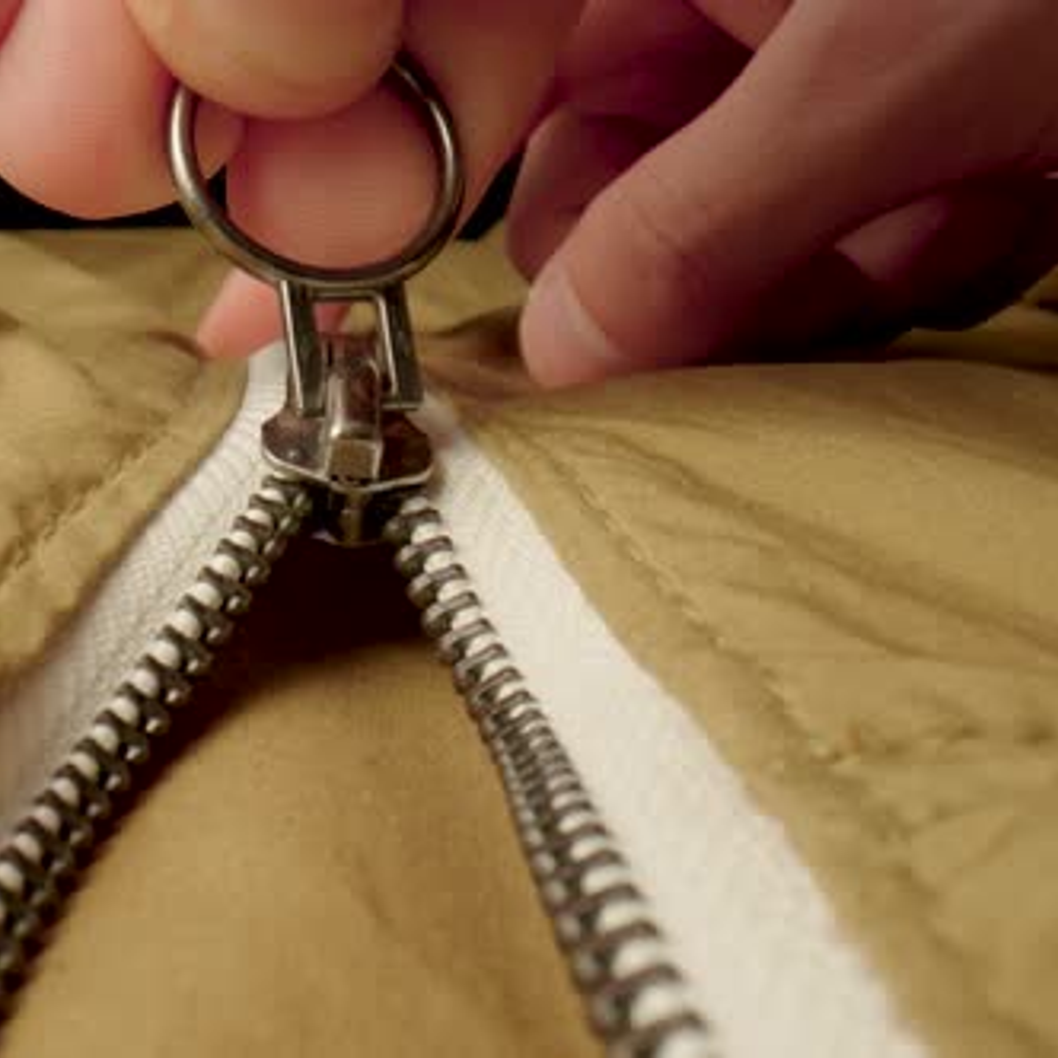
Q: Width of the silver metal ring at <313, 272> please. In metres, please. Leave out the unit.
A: 0.021
